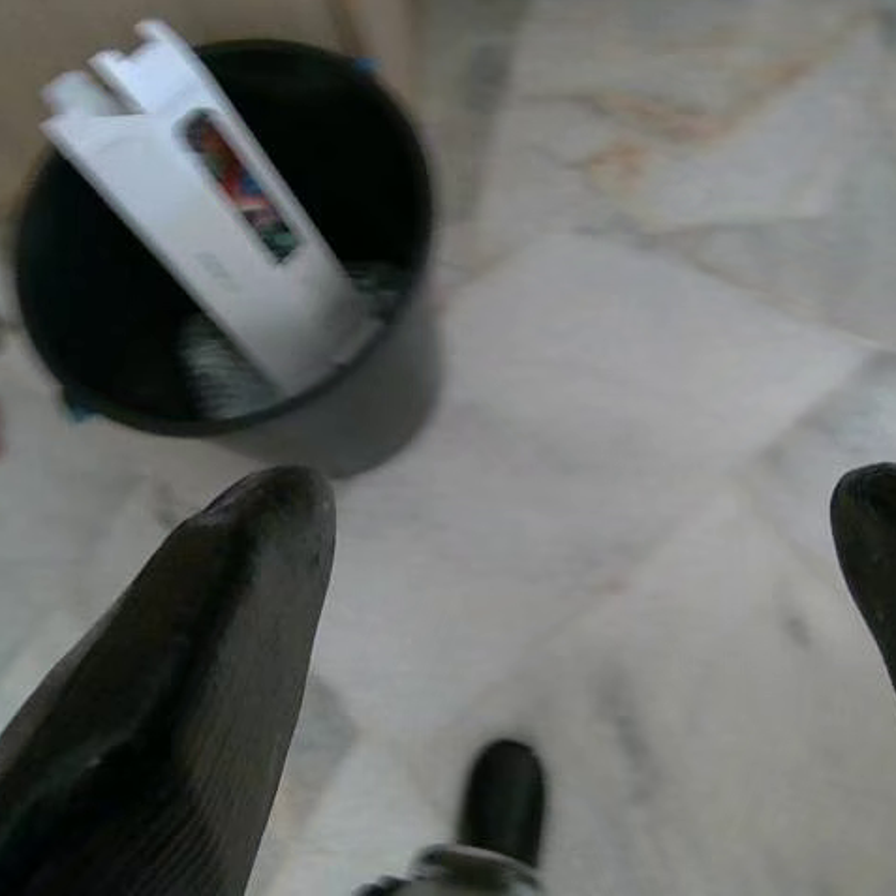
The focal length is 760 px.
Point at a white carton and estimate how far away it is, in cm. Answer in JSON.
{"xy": [211, 220], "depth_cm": 58.9}
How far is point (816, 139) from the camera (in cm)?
82.6
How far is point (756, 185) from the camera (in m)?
0.812
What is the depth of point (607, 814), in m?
0.654
